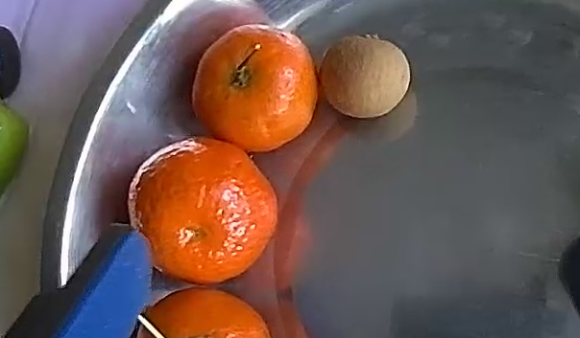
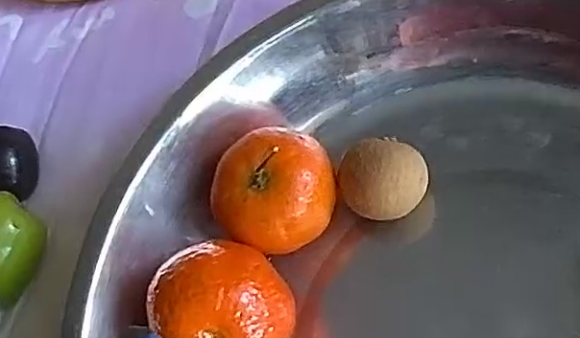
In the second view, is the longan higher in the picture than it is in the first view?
no
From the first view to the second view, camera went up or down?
up
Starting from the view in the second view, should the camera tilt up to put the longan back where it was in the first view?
no
